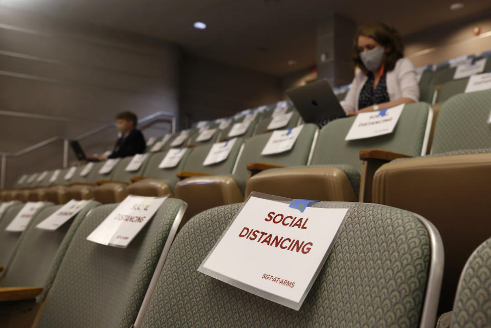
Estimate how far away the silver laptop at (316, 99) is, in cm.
179.2
